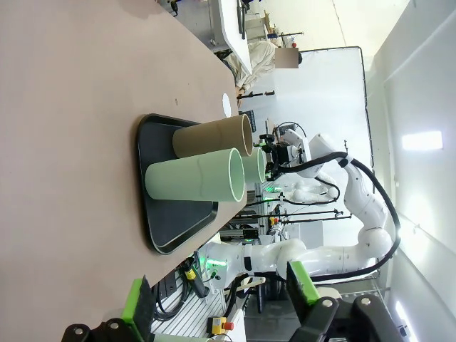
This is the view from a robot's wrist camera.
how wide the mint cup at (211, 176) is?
7.1 centimeters.

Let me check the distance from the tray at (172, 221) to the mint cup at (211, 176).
17.5 centimeters.

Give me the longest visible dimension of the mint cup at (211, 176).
17.2 centimeters.

